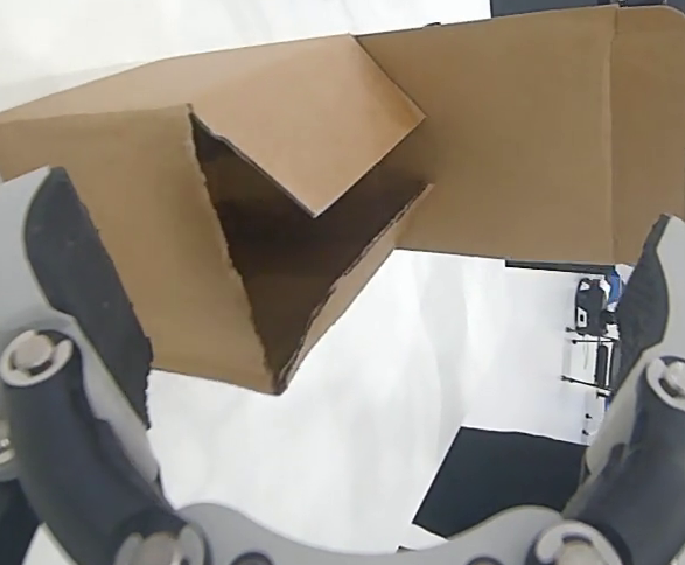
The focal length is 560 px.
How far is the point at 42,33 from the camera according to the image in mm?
168

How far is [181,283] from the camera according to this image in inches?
5.77

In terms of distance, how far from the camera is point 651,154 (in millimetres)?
148

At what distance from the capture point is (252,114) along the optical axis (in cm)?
13.0

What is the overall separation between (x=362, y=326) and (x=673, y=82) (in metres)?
0.265

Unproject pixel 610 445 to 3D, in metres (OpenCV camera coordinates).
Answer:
(0.037, 0.023, 0.080)

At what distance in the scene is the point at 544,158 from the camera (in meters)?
0.165

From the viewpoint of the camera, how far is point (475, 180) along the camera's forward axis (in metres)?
0.181

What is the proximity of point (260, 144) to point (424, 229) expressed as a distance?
0.089m

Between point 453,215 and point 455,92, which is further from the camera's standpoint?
point 453,215

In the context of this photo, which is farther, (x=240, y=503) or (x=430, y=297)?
(x=430, y=297)

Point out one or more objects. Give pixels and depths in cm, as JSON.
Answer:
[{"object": "carton", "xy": [338, 154], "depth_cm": 14.2}]

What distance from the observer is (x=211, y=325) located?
0.487 feet

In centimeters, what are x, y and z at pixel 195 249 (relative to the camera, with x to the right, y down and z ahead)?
(-3.6, -0.8, 13.8)

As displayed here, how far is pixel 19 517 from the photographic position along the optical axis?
3.42 inches

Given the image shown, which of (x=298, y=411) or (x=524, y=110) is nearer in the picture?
(x=524, y=110)

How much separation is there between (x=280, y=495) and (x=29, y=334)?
248mm

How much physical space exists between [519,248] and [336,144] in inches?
3.13
